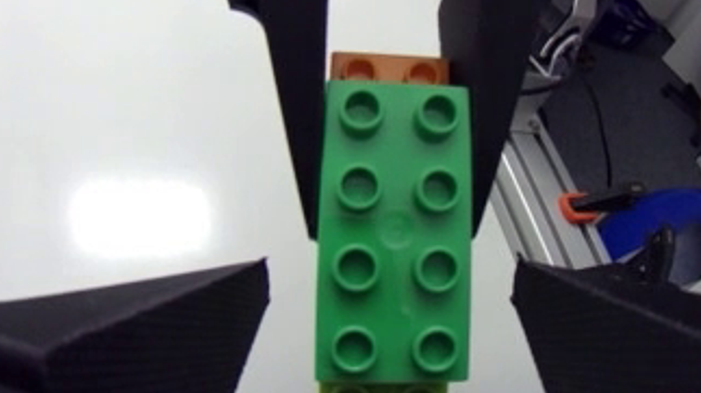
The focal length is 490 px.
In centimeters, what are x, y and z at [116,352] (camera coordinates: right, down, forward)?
(-3.3, 2.3, 6.3)

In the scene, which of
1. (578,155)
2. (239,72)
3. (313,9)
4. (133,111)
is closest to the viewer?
(313,9)

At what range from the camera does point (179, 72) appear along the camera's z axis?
1.359 feet

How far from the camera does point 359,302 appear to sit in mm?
102

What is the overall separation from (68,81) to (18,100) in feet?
0.16

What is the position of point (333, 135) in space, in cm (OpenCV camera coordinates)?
(-0.4, -1.3, 10.6)

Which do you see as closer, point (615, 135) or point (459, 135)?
point (459, 135)

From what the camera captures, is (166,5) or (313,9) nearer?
(313,9)

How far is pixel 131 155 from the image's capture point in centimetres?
35.3

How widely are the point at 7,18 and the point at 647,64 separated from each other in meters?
3.15

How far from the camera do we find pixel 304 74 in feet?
0.33

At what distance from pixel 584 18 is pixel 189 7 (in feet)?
1.27

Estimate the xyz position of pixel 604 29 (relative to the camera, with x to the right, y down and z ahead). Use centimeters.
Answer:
(140.8, -90.6, 236.4)

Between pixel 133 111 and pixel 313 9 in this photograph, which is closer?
pixel 313 9

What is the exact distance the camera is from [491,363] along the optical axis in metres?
0.35

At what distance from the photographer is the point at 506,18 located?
0.327ft

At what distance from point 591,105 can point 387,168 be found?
2.18 metres

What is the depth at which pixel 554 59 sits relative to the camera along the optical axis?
15.65 inches

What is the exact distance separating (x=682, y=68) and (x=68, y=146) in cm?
340.7

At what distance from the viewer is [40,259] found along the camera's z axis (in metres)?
0.28

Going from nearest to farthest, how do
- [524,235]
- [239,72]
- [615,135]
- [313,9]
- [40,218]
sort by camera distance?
[313,9] → [40,218] → [524,235] → [239,72] → [615,135]

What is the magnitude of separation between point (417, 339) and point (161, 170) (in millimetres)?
305

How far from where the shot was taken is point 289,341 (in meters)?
0.32
